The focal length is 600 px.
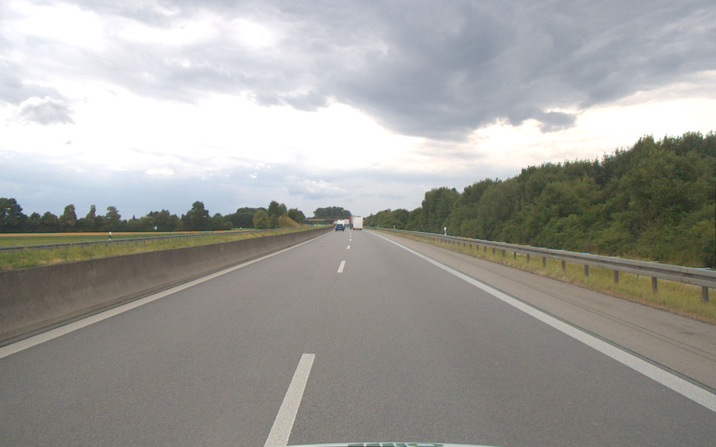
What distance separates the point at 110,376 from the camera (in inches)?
236

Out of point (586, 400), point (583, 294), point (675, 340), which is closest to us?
point (586, 400)

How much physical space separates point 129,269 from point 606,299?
9.83 meters

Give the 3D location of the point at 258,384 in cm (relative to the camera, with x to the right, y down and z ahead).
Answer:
(-100, 149, 571)

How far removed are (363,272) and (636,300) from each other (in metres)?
8.31

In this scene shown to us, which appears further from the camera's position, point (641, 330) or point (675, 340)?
point (641, 330)

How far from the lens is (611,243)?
60629mm

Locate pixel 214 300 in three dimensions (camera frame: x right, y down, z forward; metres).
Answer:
(-2.91, 1.50, 11.74)

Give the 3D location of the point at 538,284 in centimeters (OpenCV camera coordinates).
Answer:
(449, 157, 1548)

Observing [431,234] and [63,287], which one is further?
[431,234]

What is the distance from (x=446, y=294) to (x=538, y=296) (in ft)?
6.36

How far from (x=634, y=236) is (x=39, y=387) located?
6130 centimetres

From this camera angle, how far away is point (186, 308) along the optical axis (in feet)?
34.7

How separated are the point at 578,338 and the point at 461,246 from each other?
2717 cm

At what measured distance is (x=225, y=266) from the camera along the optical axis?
20431 mm

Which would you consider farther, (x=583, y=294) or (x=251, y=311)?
(x=583, y=294)

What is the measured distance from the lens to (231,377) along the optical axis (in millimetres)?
5941

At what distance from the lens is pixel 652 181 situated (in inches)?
2317

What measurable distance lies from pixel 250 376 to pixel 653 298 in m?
9.12

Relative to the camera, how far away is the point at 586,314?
10.3 metres

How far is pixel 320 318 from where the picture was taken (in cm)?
974

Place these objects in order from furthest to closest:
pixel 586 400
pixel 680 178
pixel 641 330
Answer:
pixel 680 178, pixel 641 330, pixel 586 400

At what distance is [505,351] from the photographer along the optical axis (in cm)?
719
